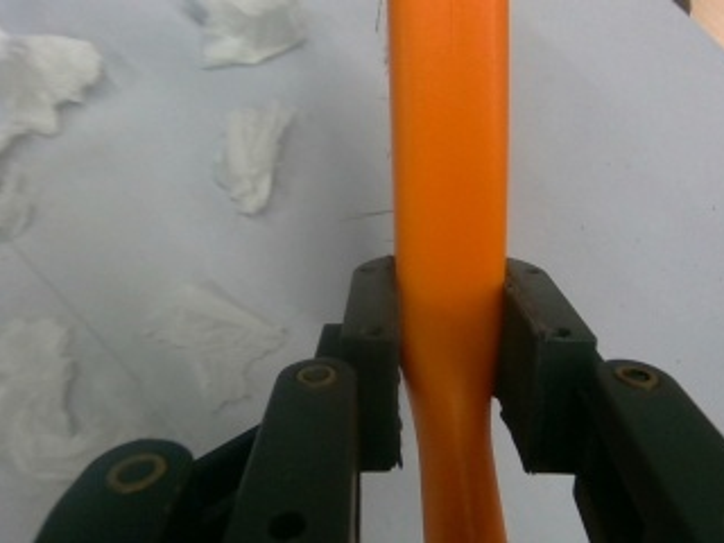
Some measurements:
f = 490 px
Input: which is nearer, the surface at 227,186 or the surface at 485,283
Output: surface at 485,283
Input: which is nearer, the orange brush at pixel 449,170 or the surface at 16,222
Output: orange brush at pixel 449,170
Input: which is nearer, the surface at 132,93 or the surface at 421,154
Output: surface at 421,154
Input: which is nearer, the surface at 116,358 or the surface at 464,209
Output: surface at 464,209
Input: Tell me the distance between the orange brush at pixel 449,170 and the surface at 132,93. [inches] Leave out the unit.
Output: 7
Input: I need the actual distance from the surface at 421,154 to the surface at 116,358, not the on-screen one. [inches] Leave out the unit.
Output: 6
Input: If you measured straight from the surface at 464,209 to the surface at 16,222 with a ruler, what would you get in inches? Leave out the unit.
Output: 7
